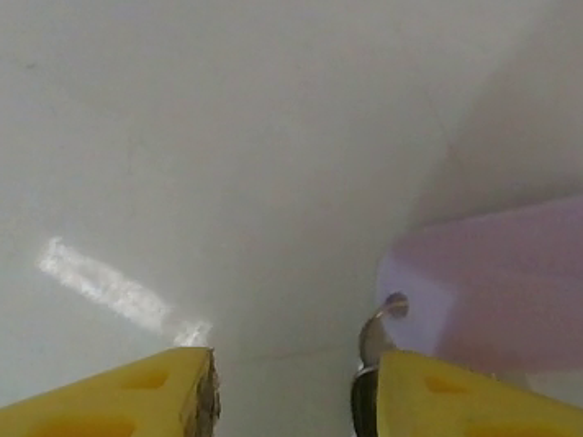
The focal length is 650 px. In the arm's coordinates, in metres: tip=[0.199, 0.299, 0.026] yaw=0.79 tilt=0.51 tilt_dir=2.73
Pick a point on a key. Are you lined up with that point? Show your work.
Key: pixel (367, 421)
Going straight down, the gripper lands at: (313, 351)
Offset right in the picture ≈ 0.009 m
Offset up in the picture ≈ -0.011 m
Picture right, in the arm's axes = (cos(yaw), sin(yaw)) = (cos(0.79), sin(0.79)) = (0.704, 0.710)
Picture up, in the arm's axes = (-sin(yaw), cos(yaw)) = (-0.710, 0.704)
Move = offset right × picture right + offset up × picture up = 0.009 × (0.704, 0.710) + (-0.011) × (-0.710, 0.704) = (0.014, -0.001) m
Target = tip + move = (0.199, 0.299) + (0.014, -0.001) = (0.213, 0.298) m
Length of the move = √(0.014² + (-0.001)²) = 0.014 m
Lined up (within 0.02 m)? 0.014 < 0.02, so yes
